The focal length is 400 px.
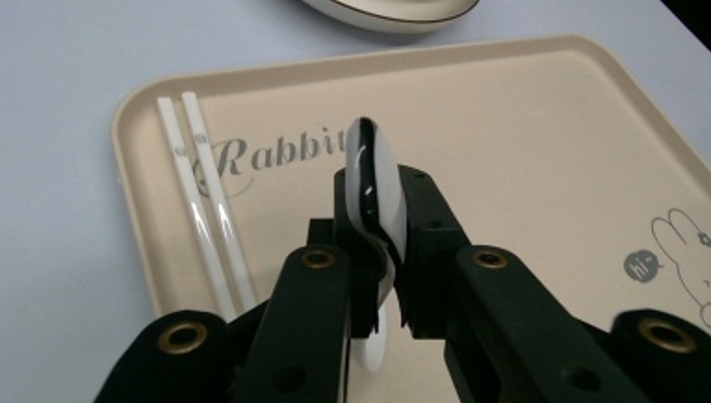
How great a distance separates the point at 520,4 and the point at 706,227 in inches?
9.15

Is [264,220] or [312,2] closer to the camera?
[264,220]

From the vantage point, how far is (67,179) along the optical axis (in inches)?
7.00

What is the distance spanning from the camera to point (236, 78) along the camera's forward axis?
21.3 cm

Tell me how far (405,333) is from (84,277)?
0.139 m

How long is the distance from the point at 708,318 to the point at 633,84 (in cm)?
18.8

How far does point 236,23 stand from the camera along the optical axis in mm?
249

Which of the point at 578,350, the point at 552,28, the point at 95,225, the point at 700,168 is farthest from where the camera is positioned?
the point at 552,28

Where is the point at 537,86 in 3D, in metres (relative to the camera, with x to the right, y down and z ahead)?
(0.138, -0.088, 0.305)

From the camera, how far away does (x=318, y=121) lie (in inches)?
8.84

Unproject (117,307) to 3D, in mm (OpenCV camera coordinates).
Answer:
(-96, 43, 162)

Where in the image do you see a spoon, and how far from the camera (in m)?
(387, 195), 0.086 m

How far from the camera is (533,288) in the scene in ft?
0.222

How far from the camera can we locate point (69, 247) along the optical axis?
0.544ft

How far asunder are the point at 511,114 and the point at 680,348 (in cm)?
24.5

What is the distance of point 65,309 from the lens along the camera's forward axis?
6.14 inches

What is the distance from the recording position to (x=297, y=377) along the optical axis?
52 millimetres

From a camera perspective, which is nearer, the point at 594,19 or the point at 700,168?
the point at 700,168
